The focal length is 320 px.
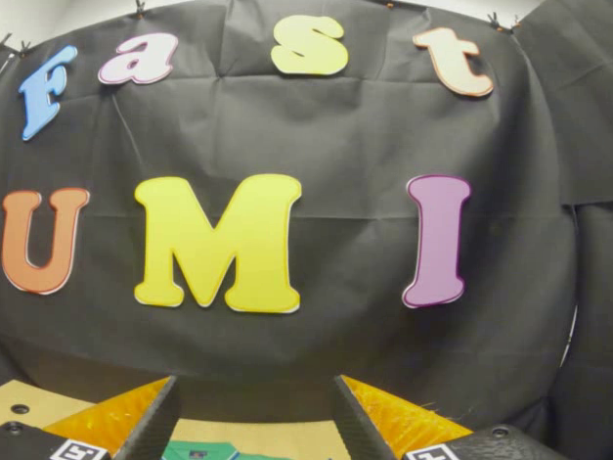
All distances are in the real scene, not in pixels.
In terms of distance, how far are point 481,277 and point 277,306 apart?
0.481m

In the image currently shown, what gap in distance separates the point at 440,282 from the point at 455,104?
520mm

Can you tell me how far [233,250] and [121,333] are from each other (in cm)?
33.1

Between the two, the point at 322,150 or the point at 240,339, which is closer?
the point at 240,339

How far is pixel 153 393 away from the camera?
10.9cm

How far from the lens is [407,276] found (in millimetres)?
626

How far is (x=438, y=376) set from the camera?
651mm

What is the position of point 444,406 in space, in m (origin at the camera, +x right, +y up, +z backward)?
(0.381, -0.504, -0.630)

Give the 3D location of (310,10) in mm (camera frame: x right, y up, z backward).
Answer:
(48, 770, -738)

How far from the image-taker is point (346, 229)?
632mm

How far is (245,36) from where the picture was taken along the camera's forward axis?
2.272ft

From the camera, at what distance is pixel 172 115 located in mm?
639

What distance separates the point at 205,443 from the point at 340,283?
50.7 cm

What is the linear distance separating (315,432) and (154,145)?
861 millimetres

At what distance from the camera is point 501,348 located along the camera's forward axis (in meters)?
0.628

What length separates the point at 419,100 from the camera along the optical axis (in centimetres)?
70.2

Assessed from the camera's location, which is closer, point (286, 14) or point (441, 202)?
point (441, 202)

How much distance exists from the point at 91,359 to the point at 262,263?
0.486 metres

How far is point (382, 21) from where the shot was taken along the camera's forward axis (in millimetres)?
753

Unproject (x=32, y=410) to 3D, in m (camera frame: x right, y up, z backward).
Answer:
(-0.649, -0.507, -0.405)
